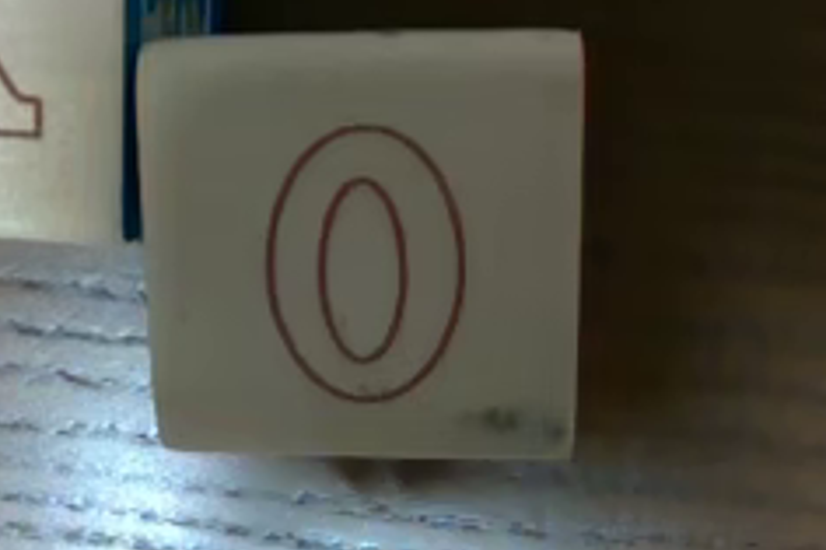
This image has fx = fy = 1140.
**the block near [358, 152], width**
29 mm

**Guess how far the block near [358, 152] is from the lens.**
75 mm

